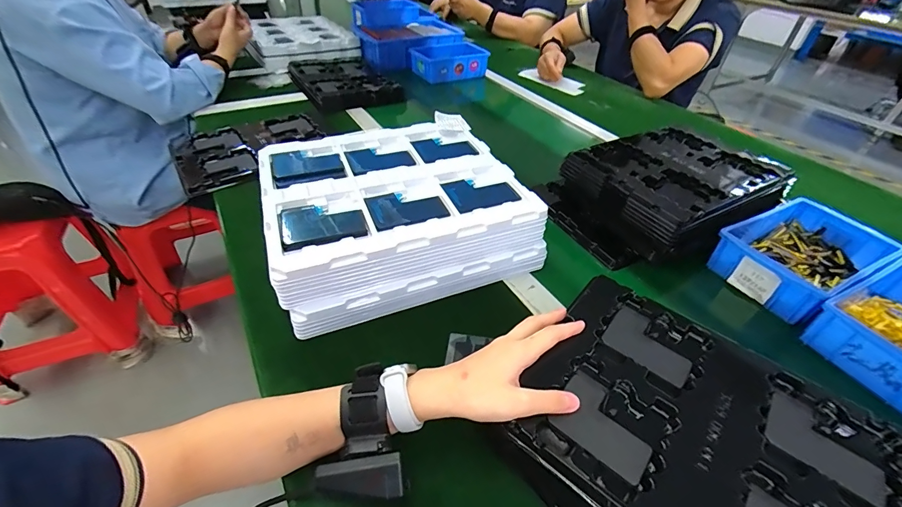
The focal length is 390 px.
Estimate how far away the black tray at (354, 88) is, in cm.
104.7
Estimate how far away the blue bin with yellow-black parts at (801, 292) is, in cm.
54.3
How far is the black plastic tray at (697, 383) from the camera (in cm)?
31.4
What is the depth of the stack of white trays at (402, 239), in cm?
56.1
